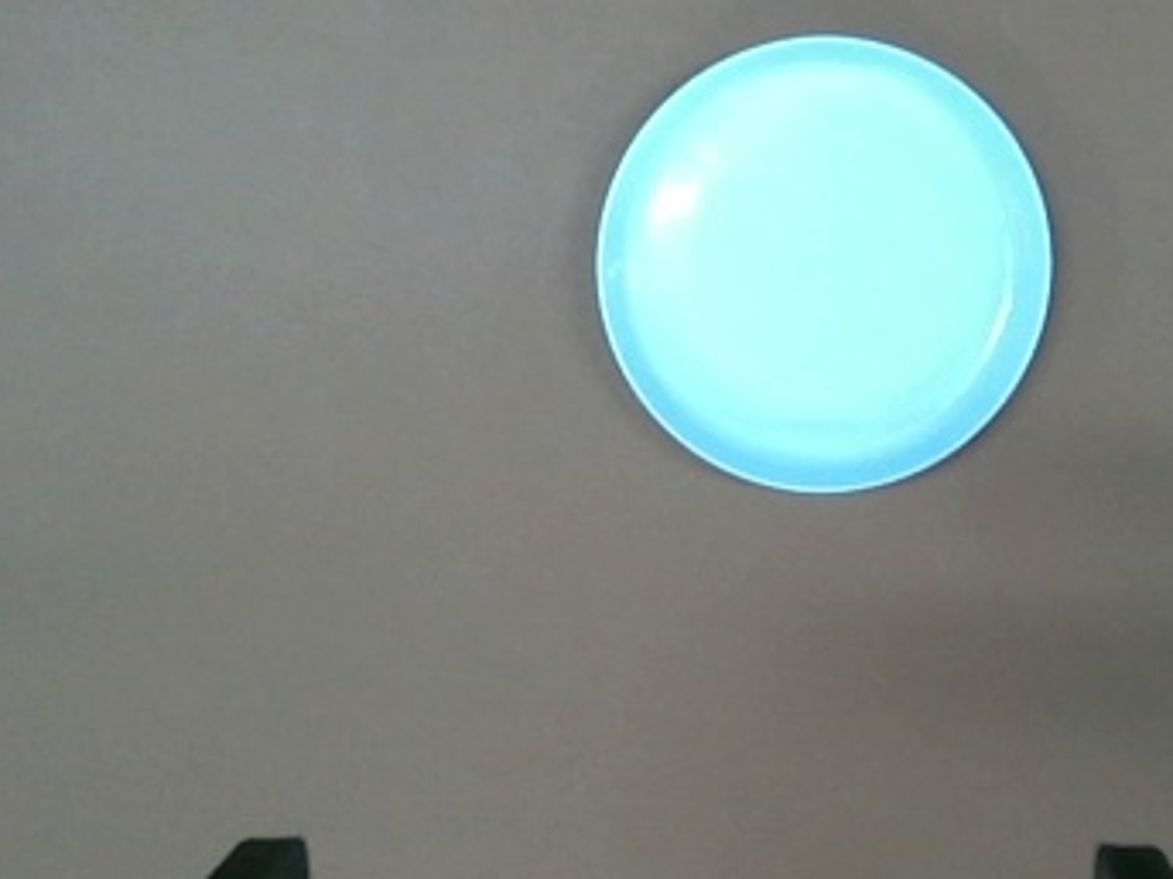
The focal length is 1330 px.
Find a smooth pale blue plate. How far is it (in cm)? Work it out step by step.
Location: (822, 234)
Edge pixels: (825, 39), (825, 490)
Apparent size = 490 − 39 = 451 px
Physical size ≈ 18.5 cm
Depth = focal length × physical size ÷ apparent size = 1330 × 18.5 ÷ 451 = 54.6 cm
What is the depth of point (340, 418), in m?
0.568
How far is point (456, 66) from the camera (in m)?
0.552
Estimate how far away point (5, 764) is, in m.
0.584
